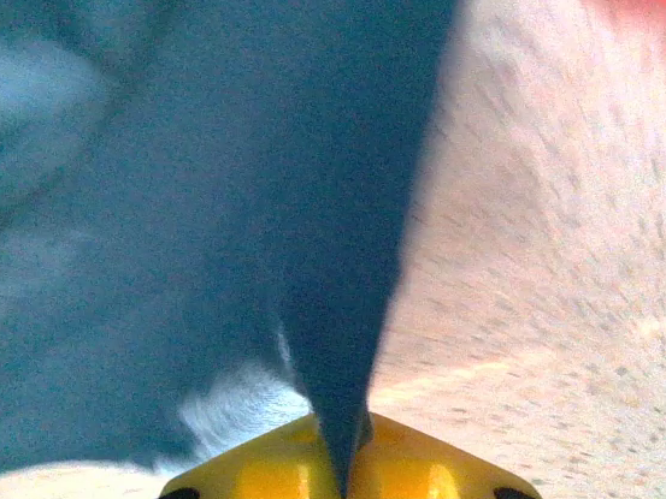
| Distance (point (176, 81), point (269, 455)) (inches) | 6 |
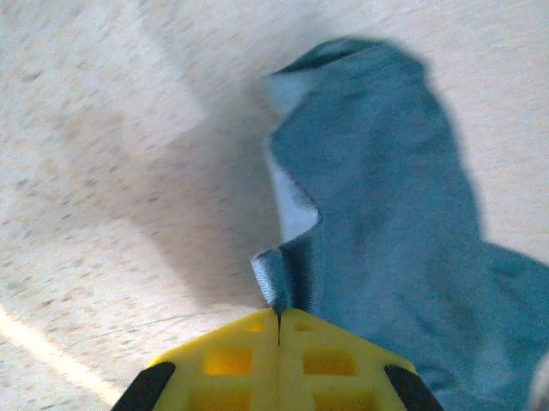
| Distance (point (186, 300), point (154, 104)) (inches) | 5 |
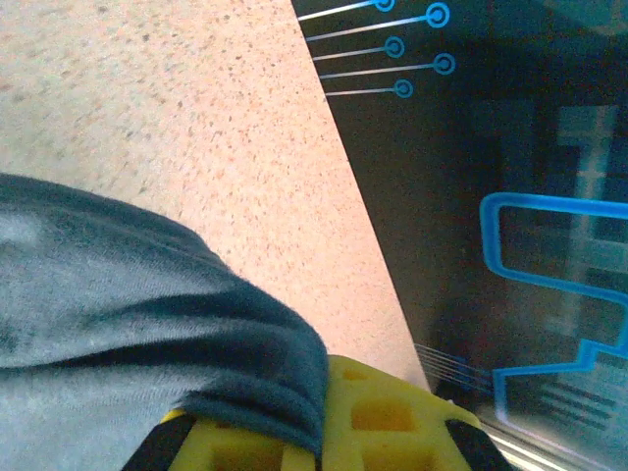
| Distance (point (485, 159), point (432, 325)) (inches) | 14 |
